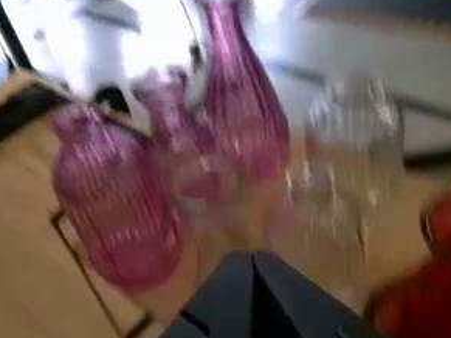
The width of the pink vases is 6 centimetres.
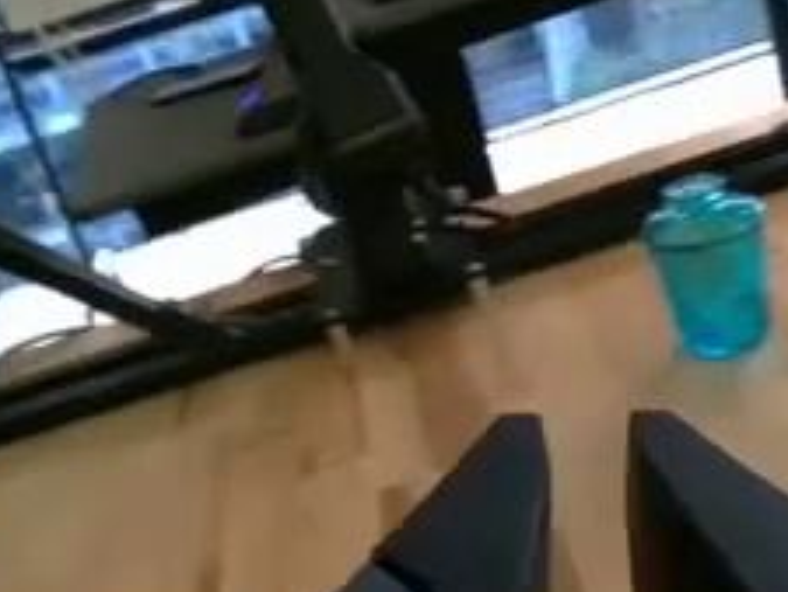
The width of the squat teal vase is 6 centimetres.
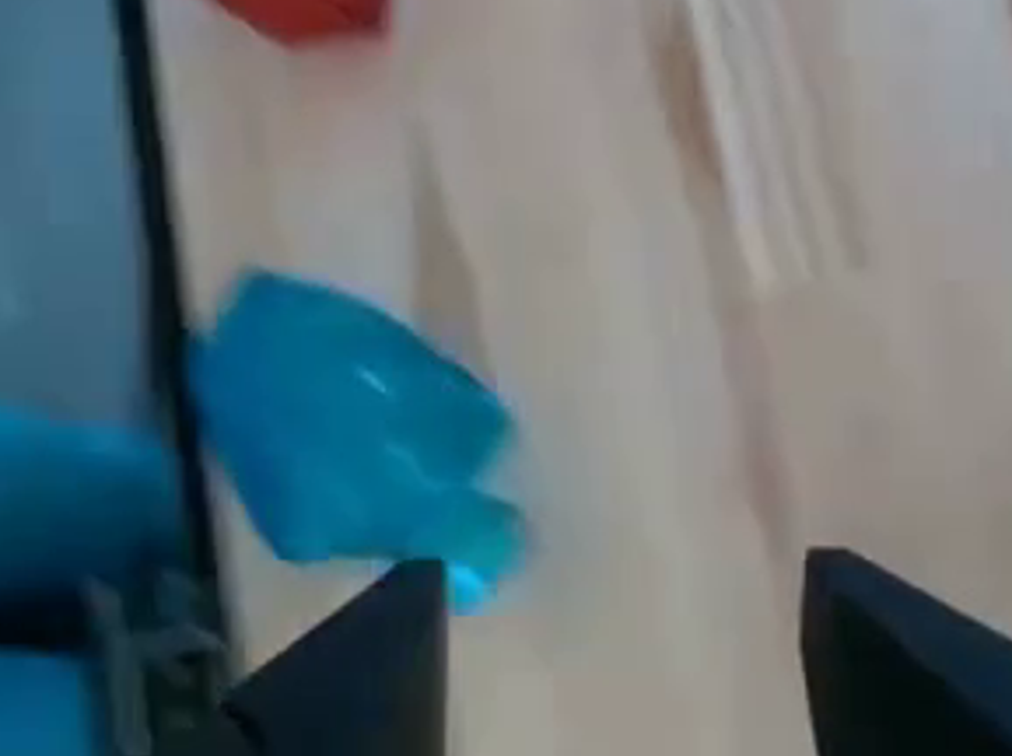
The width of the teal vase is 10 centimetres.
